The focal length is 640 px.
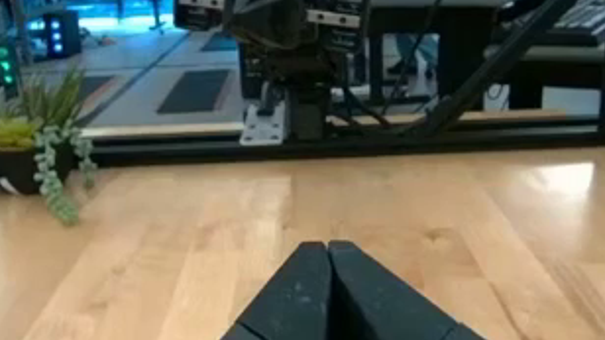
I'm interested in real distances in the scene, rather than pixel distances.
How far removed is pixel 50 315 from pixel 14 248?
13.7cm

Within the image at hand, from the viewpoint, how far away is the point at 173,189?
68.6 cm

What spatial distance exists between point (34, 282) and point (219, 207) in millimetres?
194

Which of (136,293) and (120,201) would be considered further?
(120,201)

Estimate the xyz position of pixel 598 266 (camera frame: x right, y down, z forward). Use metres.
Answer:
(0.224, 0.073, 0.494)

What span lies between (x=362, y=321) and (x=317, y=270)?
1.5 cm

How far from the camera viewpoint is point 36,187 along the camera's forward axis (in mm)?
675

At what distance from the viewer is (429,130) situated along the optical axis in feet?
2.523

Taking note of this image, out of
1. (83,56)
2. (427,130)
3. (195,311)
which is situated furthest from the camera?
(83,56)

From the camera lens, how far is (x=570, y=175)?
2.224 feet

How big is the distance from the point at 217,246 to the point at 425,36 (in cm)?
66.6

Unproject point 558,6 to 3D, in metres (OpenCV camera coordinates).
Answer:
(0.289, -0.184, 0.731)

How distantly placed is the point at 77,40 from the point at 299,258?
5.654 metres

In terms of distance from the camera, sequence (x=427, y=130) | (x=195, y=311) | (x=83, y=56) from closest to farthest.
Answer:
(x=195, y=311)
(x=427, y=130)
(x=83, y=56)

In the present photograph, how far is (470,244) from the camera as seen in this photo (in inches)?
21.18

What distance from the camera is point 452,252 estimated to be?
0.524 metres

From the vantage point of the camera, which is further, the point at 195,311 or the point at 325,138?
the point at 325,138

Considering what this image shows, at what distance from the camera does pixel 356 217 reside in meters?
0.600

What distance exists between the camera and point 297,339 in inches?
2.76

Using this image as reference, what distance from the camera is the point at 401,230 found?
56.8 centimetres

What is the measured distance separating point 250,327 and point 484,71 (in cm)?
73.1

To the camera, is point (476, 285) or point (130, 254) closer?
point (476, 285)

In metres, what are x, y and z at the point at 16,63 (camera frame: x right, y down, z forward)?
(-2.390, -0.886, 5.190)
